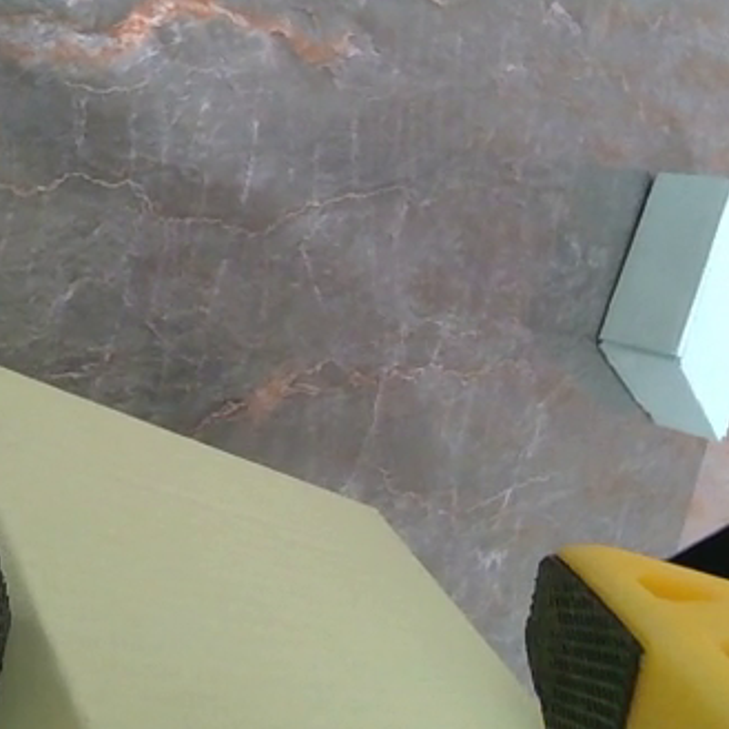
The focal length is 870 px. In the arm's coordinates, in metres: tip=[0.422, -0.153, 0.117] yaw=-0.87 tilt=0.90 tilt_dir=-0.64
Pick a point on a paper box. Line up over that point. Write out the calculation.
Paper box: at (690, 304)
Going straight down, the gripper lands at: (46, 472)
Error right in the image ≈ 0.392 m
Error up in the image ≈ -0.082 m, after correcting for the viewing angle (in raw pixels, the point is above the landing spot)
Image right, in the arm's axes = (cos(yaw), sin(yaw)) = (cos(-0.87), sin(-0.87)) = (0.645, -0.764)
Image up, in the arm's axes = (-sin(yaw), cos(yaw)) = (0.764, 0.645)
Move = error right · image right + error up · image up = 0.392 · (0.645, -0.764) + (-0.082) · (0.764, 0.645) = (0.190, -0.352) m
Goal = tip + move = (0.422, -0.153) + (0.190, -0.352) = (0.612, -0.505) m
Length of the move = √(0.190² + (-0.352)²) = 0.400 m
Lined up already (within 0.02 m)? 0.400 ≥ 0.02, so no
